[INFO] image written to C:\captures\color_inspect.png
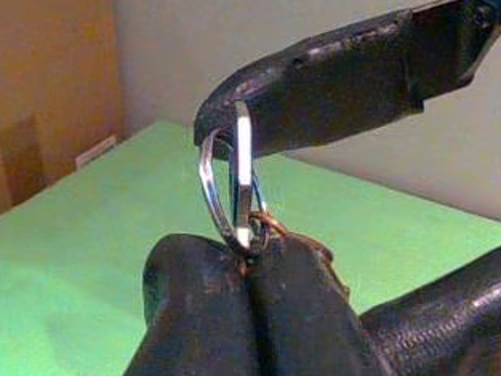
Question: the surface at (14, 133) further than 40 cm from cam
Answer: yes

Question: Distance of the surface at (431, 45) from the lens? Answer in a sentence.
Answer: The z-distance from the camera to the surface at (431, 45) is 17.4 cm.

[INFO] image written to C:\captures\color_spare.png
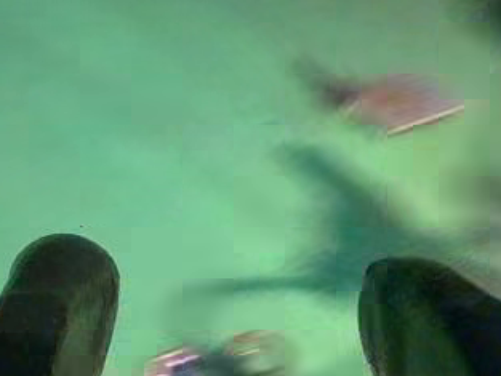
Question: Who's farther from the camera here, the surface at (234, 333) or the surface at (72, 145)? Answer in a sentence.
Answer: Of the pair the surface at (234, 333) and the surface at (72, 145), the one farther out is the surface at (72, 145).

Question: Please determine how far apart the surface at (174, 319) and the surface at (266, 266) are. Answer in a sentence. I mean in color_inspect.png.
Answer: The distance separating the surface at (174, 319) and the surface at (266, 266) is roughly 1.9 cm.

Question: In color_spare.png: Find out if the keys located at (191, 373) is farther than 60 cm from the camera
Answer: no

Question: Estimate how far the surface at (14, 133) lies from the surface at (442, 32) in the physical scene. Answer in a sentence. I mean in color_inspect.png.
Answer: The distance of the surface at (442, 32) from the surface at (14, 133) is about 49.3 cm.

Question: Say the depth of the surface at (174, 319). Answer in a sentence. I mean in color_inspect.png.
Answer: The distance from the camera to the surface at (174, 319) is 7.3 cm.

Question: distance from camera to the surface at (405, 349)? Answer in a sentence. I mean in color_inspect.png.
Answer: The distance between the lens and the surface at (405, 349) is 10.3 cm.

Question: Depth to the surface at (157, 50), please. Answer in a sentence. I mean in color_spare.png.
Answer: The camera's distance to the surface at (157, 50) comes out to 39.2 cm.

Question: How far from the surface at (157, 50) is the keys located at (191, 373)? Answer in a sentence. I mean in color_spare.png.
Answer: From the keys located at (191, 373) to the surface at (157, 50) it is 21.8 cm.

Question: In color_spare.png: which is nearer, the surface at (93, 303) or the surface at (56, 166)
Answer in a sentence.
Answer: Out of the surface at (93, 303) and the surface at (56, 166), closest to the camera is the surface at (93, 303).

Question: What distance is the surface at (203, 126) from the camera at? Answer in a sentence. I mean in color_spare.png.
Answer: From the lens, the surface at (203, 126) is about 35.3 cm away.

